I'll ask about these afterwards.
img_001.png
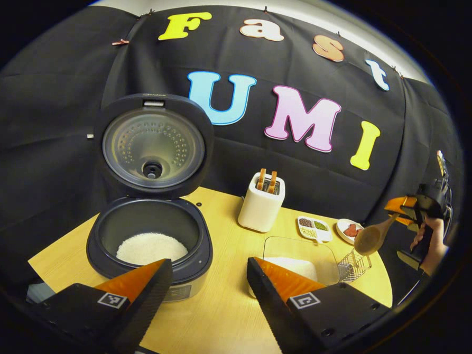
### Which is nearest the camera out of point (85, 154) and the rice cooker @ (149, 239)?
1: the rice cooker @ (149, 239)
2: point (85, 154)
1

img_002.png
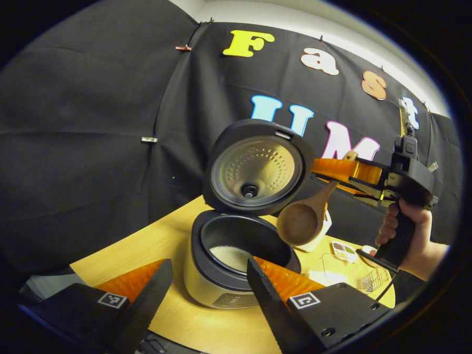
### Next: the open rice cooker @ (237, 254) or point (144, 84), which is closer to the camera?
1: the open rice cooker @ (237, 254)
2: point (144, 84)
1

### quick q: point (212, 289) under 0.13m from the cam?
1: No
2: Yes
1

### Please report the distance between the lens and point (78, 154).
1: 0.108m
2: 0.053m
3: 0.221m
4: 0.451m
4

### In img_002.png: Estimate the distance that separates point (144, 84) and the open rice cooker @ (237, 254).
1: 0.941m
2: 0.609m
1

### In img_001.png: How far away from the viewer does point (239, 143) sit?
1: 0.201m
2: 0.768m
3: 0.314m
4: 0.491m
2

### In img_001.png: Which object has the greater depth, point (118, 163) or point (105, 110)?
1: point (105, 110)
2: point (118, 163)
2

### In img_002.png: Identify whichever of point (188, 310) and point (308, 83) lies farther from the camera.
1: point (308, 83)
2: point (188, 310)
1

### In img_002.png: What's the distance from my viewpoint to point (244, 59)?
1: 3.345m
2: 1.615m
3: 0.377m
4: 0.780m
4

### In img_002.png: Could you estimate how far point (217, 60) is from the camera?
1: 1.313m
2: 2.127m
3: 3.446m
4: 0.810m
4

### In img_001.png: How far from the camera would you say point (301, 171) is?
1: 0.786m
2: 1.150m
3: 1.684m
1

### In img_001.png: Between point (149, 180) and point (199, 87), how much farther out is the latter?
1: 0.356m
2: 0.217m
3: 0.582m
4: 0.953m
1

